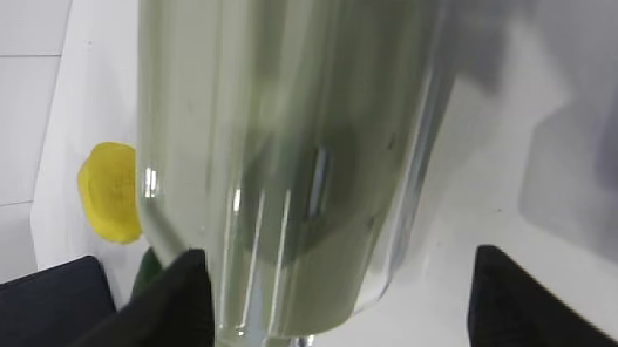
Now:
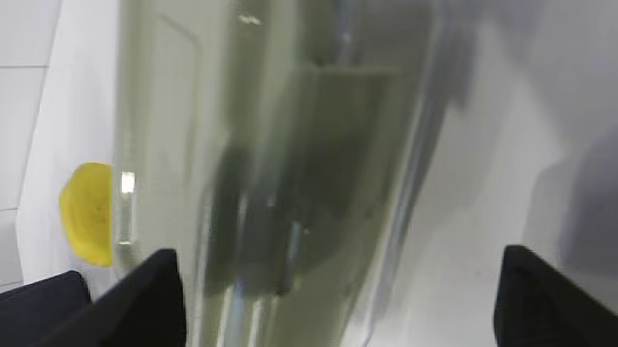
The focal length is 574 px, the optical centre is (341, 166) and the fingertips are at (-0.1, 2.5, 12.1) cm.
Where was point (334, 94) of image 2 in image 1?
[356, 13]
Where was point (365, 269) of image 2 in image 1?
[386, 206]
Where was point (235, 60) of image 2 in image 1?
out of view
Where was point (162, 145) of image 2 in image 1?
[187, 94]
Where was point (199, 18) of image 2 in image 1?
out of view
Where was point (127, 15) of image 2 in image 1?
out of view
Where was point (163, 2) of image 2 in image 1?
out of view
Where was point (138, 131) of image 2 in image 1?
[162, 86]
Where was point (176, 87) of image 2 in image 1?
[200, 32]
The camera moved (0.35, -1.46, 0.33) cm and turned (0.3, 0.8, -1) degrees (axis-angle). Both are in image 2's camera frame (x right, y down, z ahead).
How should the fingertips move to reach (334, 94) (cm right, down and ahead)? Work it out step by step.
In image 1: (356, 13)
Lens distortion: small
With the camera's turn undone = (356, 13) rotated by (-0.3, -0.8, 1) degrees = (351, 16)
Parallax in y = 16 - 94 = -78 px
Pixels from centre = 16 - 166 = -150 px
Depth = (focal length * move down - pixels from centre * move ahead) / parallax = (574 * (-1.46) - (-150) * 0.33) / (-78) = (-838.04 - (-49.5)) / (-78) = -788.54 / (-78) = 10.1 cm
Right of the camera = (x - centre x) * depth / focal length = (334 - 341) * 10.1 / 574 = -0.1 cm
Down from the camera = (y - centre y) * depth / focal length = (94 - 166) * 10.1 / 574 = -1.3 cm
From the fingertips = (right, down, depth) - fingertips = (-0.1, -1.3, 10.1) - (-0.1, 2.5, 12.1) = (0.0, -3.8, -2.0) cm
Would closing now pinch that exact spot? no
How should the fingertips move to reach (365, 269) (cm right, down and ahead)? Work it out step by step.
In image 1: (386, 206)
Lens distortion: small
With the camera's turn undone = (386, 206) rotated by (-0.3, -0.8, 1) degrees = (377, 210)
Parallax in y = 210 - 269 = -59 px
Pixels from centre = 210 - 166 = 44 px
Depth = (focal length * move down - pixels from centre * move ahead) / parallax = (574 * (-1.46) - 44 * 0.33) / (-59) = (-838.04 - 14.52) / (-59) = -852.56 / (-59) = 14.5 cm
Right of the camera = (x - centre x) * depth / focal length = (365 - 341) * 14.5 / 574 = 0.6 cm
Down from the camera = (y - centre y) * depth / focal length = (269 - 166) * 14.5 / 574 = 2.6 cm
From the fingertips = (right, down, depth) - fingertips = (0.6, 2.6, 14.5) - (-0.1, 2.5, 12.1) = (0.7, 0.1, 2.4) cm
Would closing now pinch that exact spot? no
